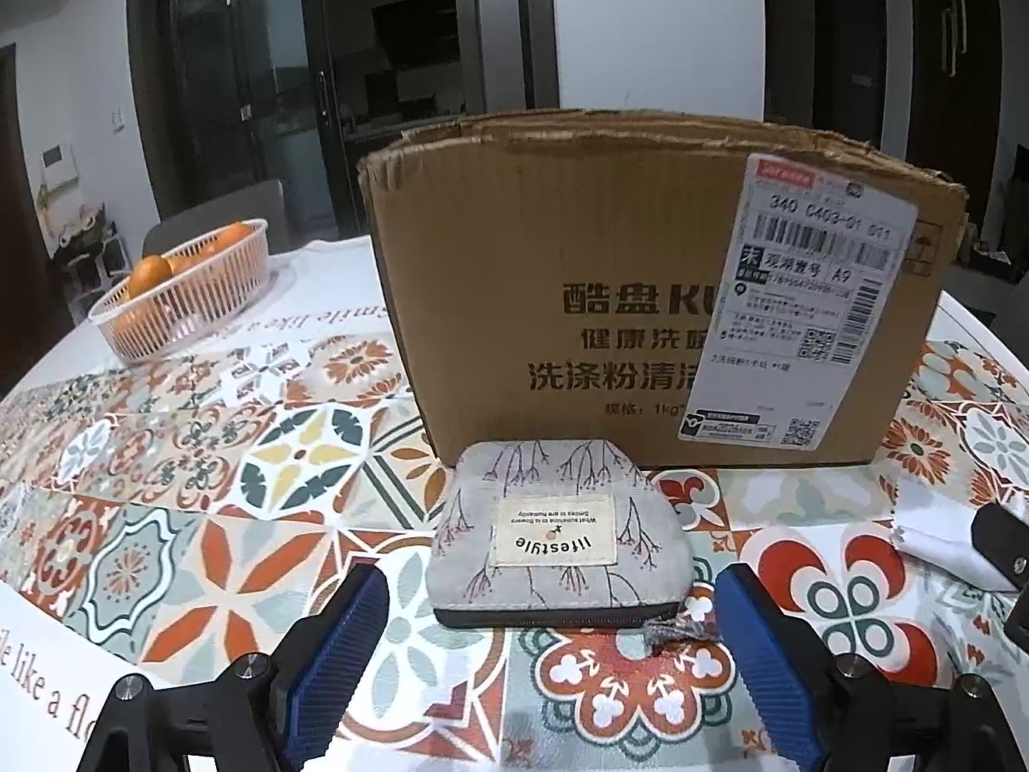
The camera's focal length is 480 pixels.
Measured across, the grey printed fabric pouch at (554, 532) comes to 0.097 meters.
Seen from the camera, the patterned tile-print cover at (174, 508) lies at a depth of 0.222 meters.
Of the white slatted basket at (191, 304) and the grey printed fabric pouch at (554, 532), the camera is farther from the white slatted basket.
